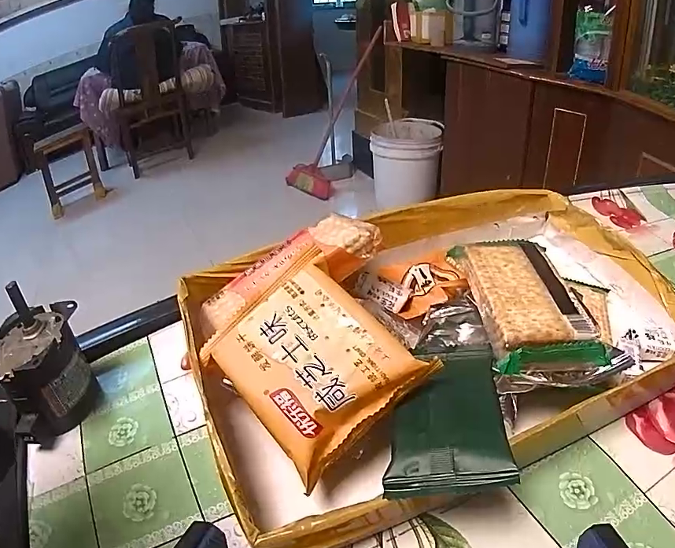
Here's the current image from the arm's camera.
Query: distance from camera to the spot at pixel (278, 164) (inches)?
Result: 109.9 inches
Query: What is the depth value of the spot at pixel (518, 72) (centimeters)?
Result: 135.4 centimeters
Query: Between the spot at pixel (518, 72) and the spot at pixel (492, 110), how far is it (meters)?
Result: 0.183 meters
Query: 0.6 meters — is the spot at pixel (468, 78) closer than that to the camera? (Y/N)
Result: N
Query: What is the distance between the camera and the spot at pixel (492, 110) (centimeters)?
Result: 151.0 centimeters
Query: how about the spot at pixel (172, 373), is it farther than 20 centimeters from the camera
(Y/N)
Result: Y
